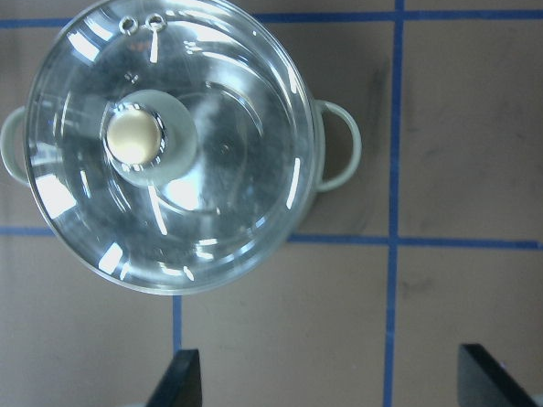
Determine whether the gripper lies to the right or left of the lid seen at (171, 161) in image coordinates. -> right
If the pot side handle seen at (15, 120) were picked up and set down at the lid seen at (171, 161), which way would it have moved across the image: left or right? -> right
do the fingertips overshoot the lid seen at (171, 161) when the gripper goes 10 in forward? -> yes
